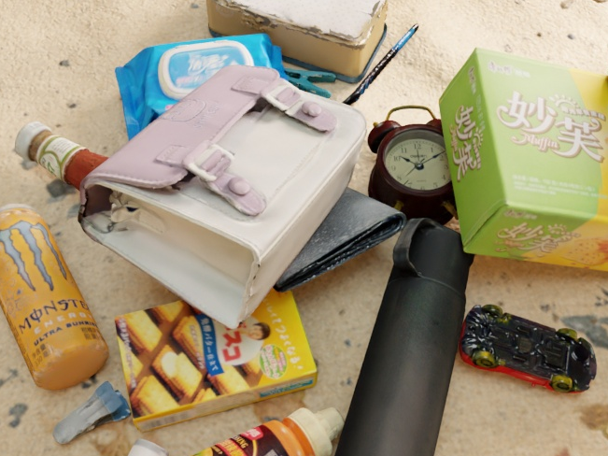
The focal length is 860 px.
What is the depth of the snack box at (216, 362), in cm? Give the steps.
Opposite edges: (123, 377), (304, 329)
Actual size ≈ 14.3 cm
Size in the image = √((304 − 123)² + (377 − 329)²) = 187 px
Distance = focal length × actual size ÷ size in the image = 860 × 14.3 ÷ 187 = 65.8 cm
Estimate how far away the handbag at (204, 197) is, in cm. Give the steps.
Opposite edges: (286, 80), (153, 279)
Actual size ≈ 17.9 cm
Size in the image = √((286 − 153)² + (279 − 80)²) = 239 px
Distance = focal length × actual size ÷ size in the image = 860 × 17.9 ÷ 239 = 64.4 cm
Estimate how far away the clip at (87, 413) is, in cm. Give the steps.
Opposite edges: (52, 434), (127, 401)
Actual size ≈ 6.0 cm
Size in the image = √((127 − 52)² + (434 − 401)²) = 82 px
Distance = focal length × actual size ÷ size in the image = 860 × 6.0 ÷ 82 = 62.9 cm
